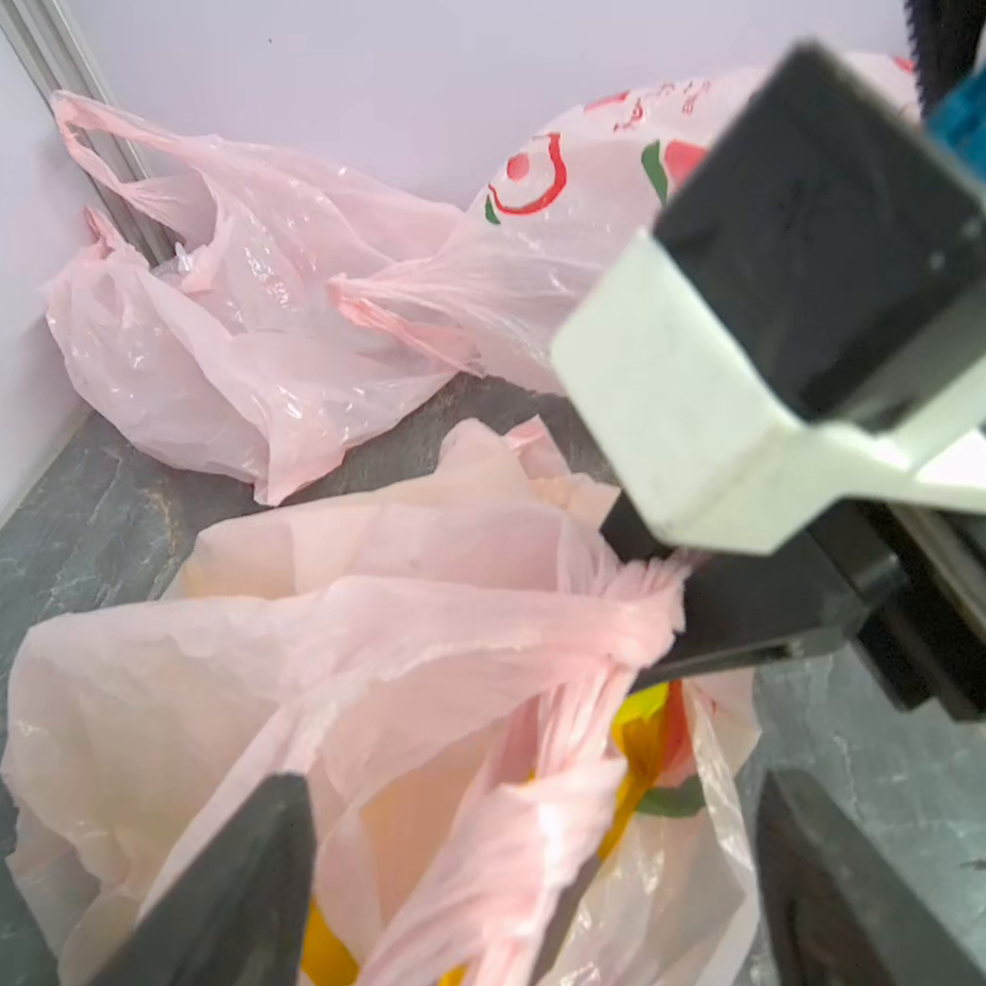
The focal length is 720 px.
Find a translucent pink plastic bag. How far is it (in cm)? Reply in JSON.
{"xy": [215, 354], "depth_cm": 43.2}
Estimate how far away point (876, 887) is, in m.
0.07
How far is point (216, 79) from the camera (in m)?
0.61
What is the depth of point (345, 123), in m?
0.62
